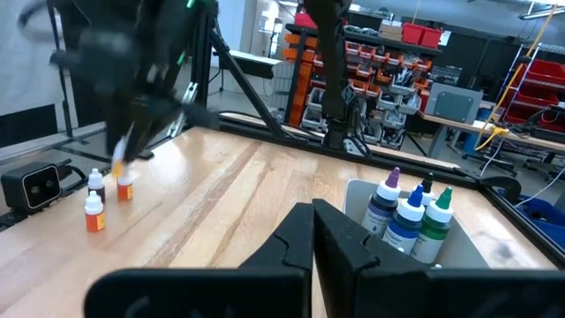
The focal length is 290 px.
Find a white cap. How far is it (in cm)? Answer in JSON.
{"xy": [94, 207], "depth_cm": 32.2}
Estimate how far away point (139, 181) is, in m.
0.45
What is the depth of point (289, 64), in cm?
262.5
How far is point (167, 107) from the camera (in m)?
0.30
